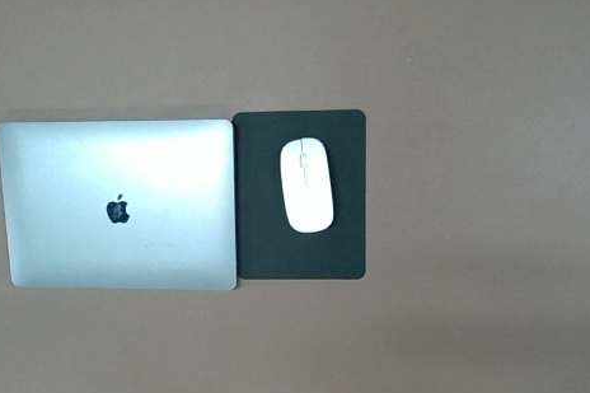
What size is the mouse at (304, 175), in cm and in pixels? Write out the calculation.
Actual span ≈ 11.1 cm
Endpoints: (300, 139), (312, 231)
Span in pixels = √((312 − 300)² + (231 − 139)²) = 93 px
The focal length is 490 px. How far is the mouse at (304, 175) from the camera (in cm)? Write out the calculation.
Distance = focal length × actual span ÷ span in pixels = 490 × 11.1 ÷ 93 = 58.5 cm
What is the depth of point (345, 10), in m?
0.580
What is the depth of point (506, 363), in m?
0.634
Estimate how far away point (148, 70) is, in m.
0.604
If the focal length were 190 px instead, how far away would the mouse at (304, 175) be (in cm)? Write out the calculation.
Distance = focal length × actual span ÷ span in pixels = 190 × 11.1 ÷ 93 = 22.7 cm
